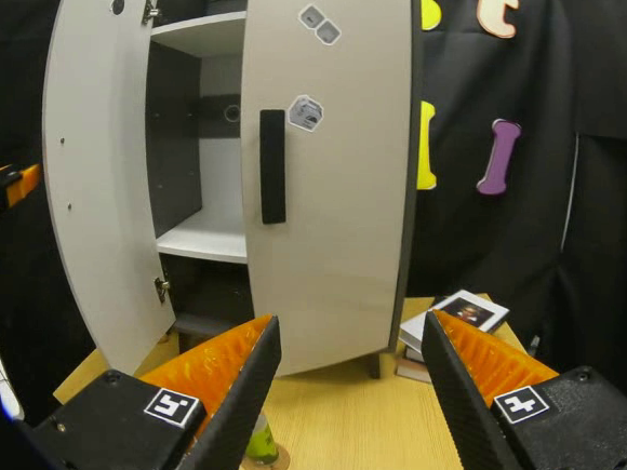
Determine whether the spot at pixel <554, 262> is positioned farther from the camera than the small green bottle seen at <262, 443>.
yes
